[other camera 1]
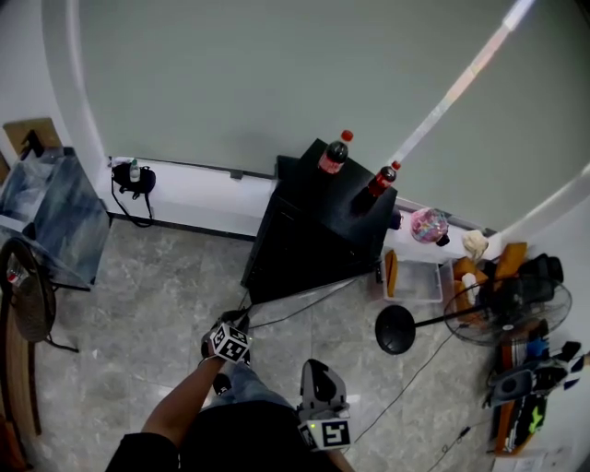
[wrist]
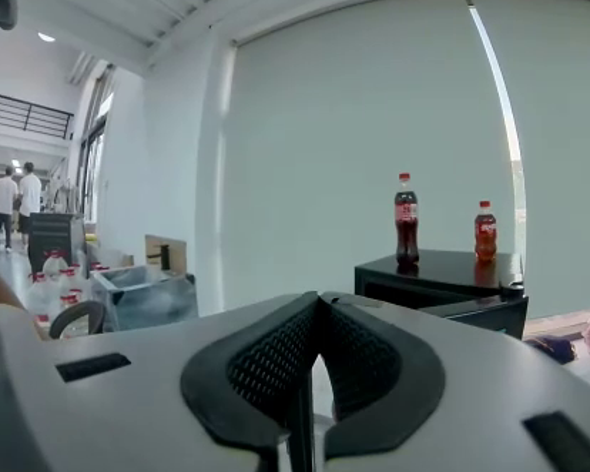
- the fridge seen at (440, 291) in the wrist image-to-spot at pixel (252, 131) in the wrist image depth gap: 34.9 in.
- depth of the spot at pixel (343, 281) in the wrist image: 43.4 in.
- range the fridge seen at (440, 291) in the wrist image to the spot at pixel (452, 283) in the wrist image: 1.1 in.
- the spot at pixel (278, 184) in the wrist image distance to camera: 47.5 in.
